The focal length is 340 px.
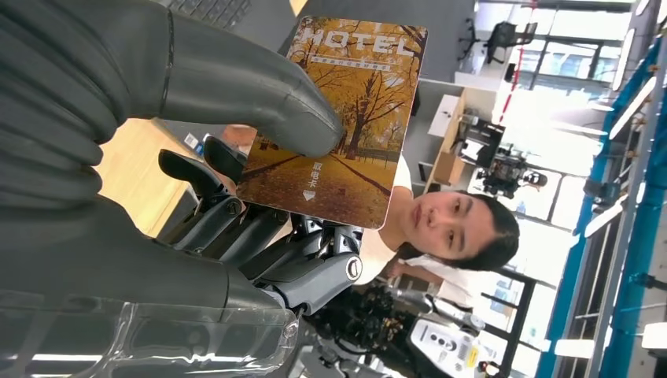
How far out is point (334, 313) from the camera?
208.2cm

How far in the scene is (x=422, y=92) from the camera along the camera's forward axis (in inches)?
124.76

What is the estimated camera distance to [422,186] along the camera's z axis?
2.732 m
